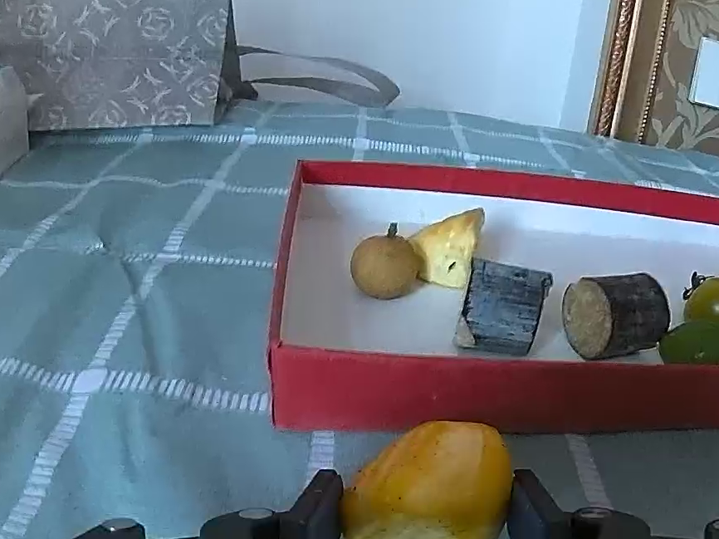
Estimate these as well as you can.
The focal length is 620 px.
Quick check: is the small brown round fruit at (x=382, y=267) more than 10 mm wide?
Yes.
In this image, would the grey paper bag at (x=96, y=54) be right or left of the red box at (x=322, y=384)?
left
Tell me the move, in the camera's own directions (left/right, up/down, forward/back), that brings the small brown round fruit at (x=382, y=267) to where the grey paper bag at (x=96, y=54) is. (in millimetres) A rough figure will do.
left: 257 / up: 207 / forward: 167
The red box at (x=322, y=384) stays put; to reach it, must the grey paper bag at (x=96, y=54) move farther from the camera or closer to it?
closer
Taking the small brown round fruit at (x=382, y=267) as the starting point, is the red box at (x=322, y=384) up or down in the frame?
down
